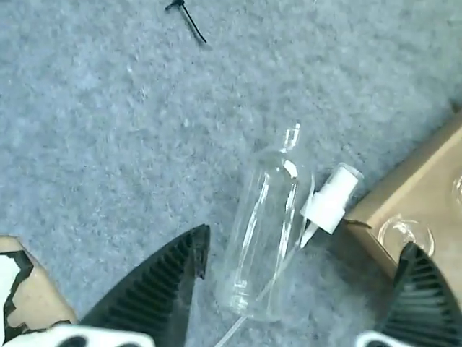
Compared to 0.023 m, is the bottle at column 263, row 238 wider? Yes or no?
yes

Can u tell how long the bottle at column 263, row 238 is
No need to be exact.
0.13 m

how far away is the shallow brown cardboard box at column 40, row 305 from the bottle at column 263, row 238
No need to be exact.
0.15 m

